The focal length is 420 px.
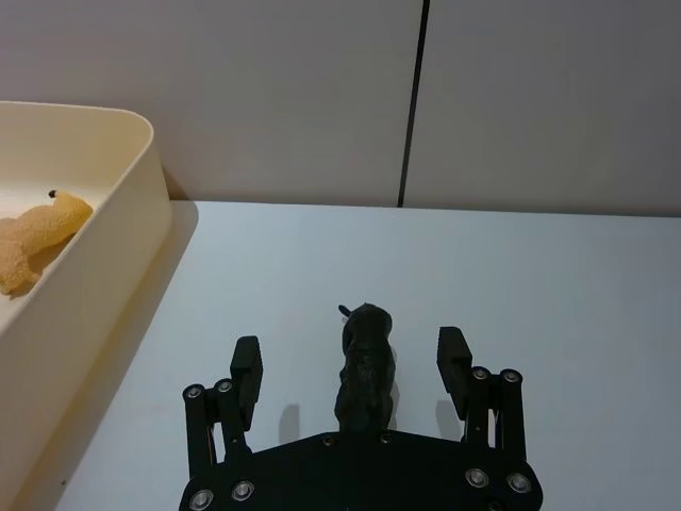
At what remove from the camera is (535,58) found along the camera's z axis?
0.28 meters

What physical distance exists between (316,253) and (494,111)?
16.7cm

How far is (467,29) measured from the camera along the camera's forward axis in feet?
0.88

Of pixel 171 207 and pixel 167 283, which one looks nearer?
pixel 167 283

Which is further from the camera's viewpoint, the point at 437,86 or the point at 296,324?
the point at 437,86

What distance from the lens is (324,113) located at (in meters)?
0.31

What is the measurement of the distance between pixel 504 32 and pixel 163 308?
0.935ft

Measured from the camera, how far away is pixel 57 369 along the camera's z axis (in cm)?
20.2

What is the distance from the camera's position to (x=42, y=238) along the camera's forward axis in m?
0.30

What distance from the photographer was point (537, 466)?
0.21 metres

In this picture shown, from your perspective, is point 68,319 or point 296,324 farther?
point 296,324

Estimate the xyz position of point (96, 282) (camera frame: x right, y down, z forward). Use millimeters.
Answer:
(-134, 15, 225)

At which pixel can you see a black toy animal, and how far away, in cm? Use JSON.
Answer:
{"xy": [368, 367], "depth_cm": 18.7}

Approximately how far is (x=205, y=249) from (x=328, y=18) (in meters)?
0.18

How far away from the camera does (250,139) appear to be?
0.33 metres

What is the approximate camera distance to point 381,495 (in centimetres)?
9.9

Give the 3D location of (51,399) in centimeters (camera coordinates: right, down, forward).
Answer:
(-14.1, 7.0, 20.0)

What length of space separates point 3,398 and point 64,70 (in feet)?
0.77
